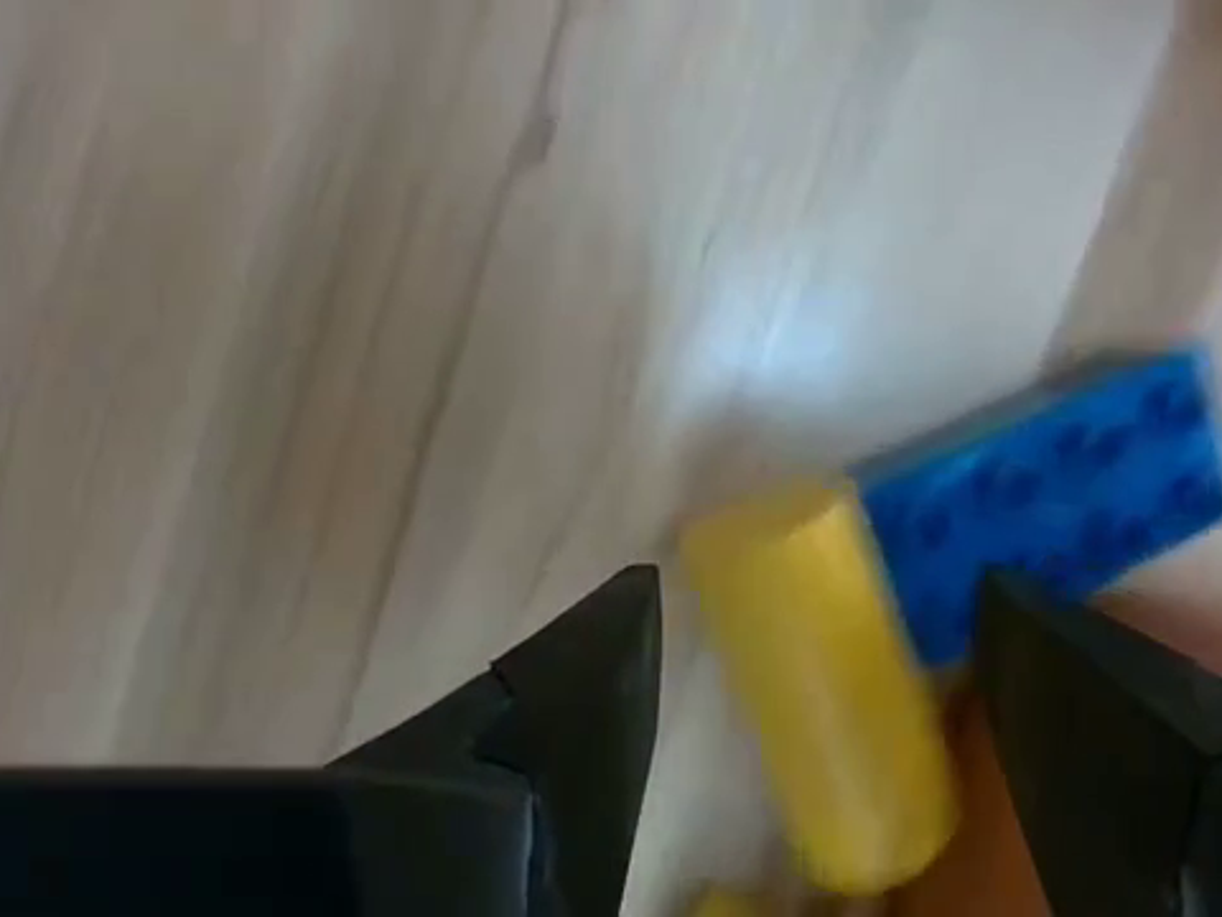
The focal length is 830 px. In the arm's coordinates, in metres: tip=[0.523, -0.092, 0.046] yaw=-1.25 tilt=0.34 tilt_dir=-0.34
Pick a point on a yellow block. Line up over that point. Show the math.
Yellow block: pixel (815, 689)
Going straight down, the gripper lands at: (783, 581)
Gap right in the picture: about 0.006 m
Gap up in the picture: about -0.017 m
Picture right, in the arm's axes = (cos(yaw), sin(yaw)) = (cos(-1.25), sin(-1.25)) = (0.315, -0.949)
Picture up, in the arm's axes = (-sin(yaw), cos(yaw)) = (0.949, 0.315)
Move = gap right * picture right + gap up * picture up = 0.006 * (0.315, -0.949) + (-0.017) * (0.949, 0.315) = (-0.014, -0.011) m
New position = tip + move = (0.523, -0.092) + (-0.014, -0.011) = (0.509, -0.103) m
Length of the move = sqrt((-0.014)^2 + (-0.011)^2) = 0.018 m
Already lined up (within 0.02 m)? 0.018 < 0.02, so yes
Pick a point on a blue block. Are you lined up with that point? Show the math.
Blue block: pixel (1065, 497)
Going straight down, the gripper lands at: (783, 581)
Gap right in the picture: about 0.049 m
Gap up in the picture: about 0.011 m
Picture right, in the arm's axes = (cos(yaw), sin(yaw)) = (cos(-1.25), sin(-1.25)) = (0.315, -0.949)
Picture up, in the arm's axes = (-sin(yaw), cos(yaw)) = (0.949, 0.315)
Move = gap right * picture right + gap up * picture up = 0.049 * (0.315, -0.949) + 0.011 * (0.949, 0.315) = (0.026, -0.043) m
New position = tip + move = (0.523, -0.092) + (0.026, -0.043) = (0.549, -0.135) m
Length of the move = sqrt(0.026^2 + (-0.043)^2) = 0.050 m
Lined up (within 0.02 m)? 0.050 >= 0.02, so no
